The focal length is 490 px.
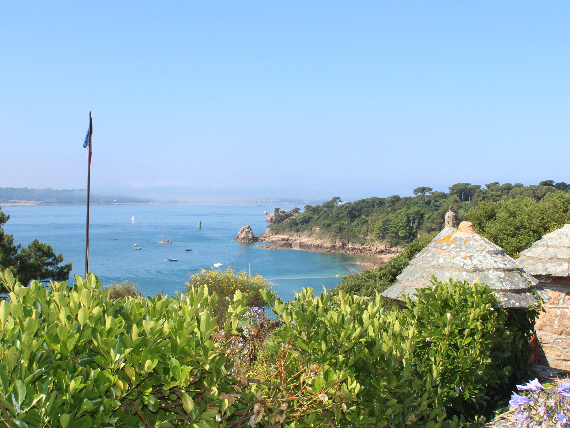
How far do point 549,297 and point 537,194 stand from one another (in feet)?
210

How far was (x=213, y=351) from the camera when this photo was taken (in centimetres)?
205

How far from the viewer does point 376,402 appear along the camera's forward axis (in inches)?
114

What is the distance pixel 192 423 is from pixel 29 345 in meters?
0.69

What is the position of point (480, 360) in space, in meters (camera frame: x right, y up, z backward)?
(1.50, -1.14, -3.88)

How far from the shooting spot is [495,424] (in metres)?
3.92

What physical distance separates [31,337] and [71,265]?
29484mm

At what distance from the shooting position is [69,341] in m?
1.86

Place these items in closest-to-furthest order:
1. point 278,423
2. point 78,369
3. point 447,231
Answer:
point 78,369 → point 278,423 → point 447,231

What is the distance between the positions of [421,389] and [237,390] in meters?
1.55

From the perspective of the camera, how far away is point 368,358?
2.91 metres

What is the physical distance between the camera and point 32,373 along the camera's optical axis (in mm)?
1744

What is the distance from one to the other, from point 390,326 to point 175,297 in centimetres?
137

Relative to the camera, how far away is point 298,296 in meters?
3.05

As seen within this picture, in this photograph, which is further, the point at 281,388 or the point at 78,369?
the point at 281,388

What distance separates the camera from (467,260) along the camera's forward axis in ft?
16.1

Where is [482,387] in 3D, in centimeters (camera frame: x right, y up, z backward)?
(157, -139, -400)

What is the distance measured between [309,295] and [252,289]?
1598 centimetres

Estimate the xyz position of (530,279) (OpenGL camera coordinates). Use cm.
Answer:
(243, -65, -504)

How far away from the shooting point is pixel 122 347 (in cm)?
193

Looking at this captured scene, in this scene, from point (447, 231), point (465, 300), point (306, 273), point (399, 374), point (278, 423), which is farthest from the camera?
point (306, 273)

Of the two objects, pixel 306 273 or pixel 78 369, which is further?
pixel 306 273

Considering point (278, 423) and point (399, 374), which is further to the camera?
point (399, 374)
